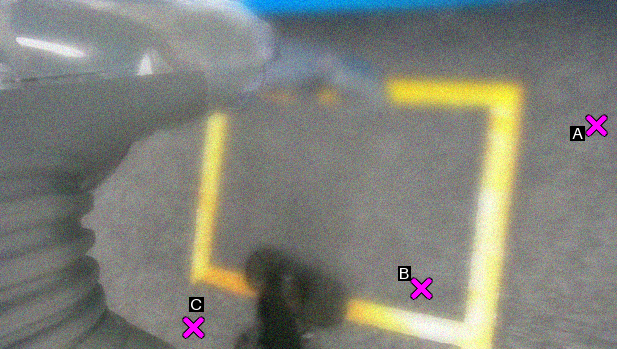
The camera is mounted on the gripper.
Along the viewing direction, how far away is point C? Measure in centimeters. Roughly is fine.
42 cm.

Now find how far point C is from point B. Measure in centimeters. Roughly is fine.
30 cm.

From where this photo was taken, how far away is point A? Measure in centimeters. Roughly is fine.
30 cm.

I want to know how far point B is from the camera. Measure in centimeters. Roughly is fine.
34 cm.

